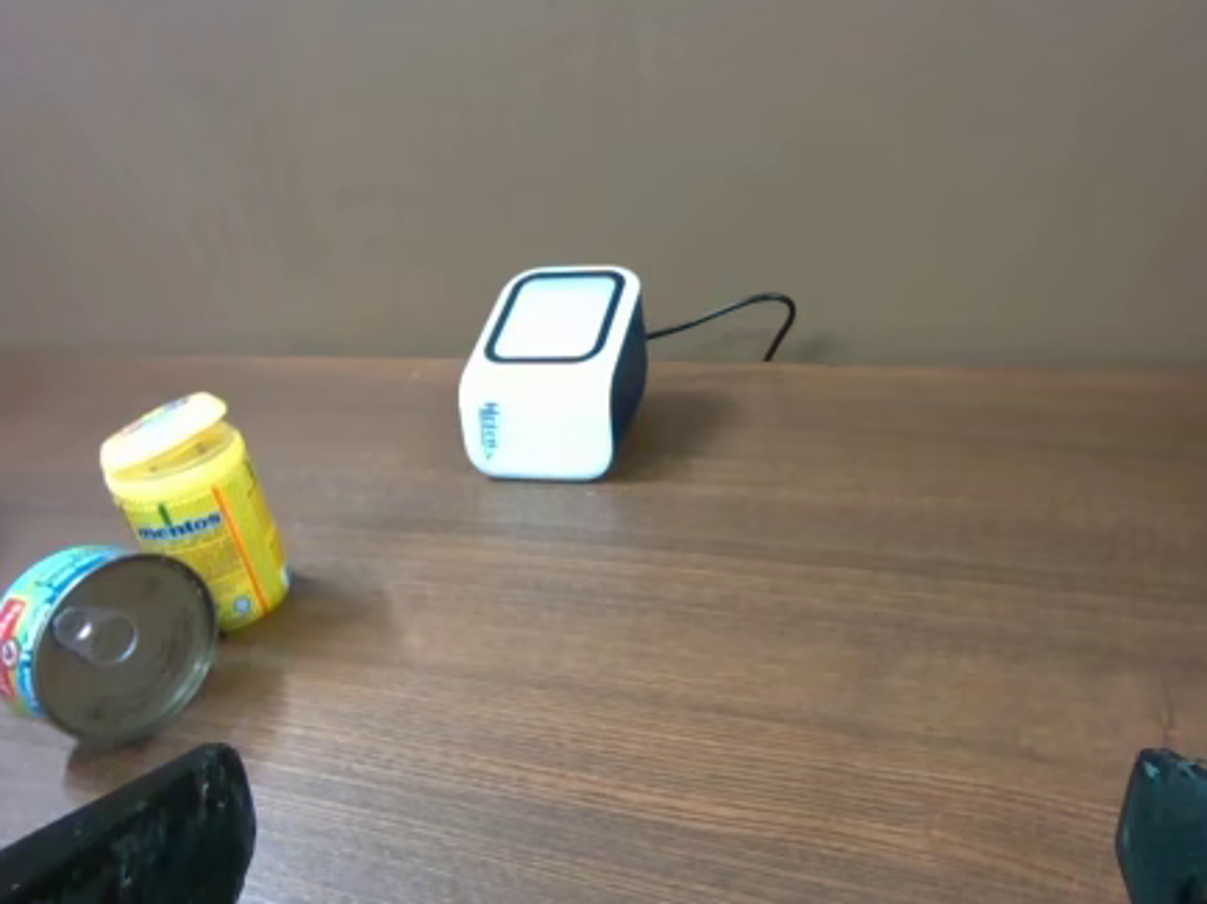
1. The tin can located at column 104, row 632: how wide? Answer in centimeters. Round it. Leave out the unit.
8
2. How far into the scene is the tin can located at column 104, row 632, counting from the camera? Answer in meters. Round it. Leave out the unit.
0.34
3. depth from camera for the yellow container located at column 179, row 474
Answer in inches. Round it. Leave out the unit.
15
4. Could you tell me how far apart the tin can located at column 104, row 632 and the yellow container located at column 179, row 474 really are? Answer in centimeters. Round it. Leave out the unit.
7
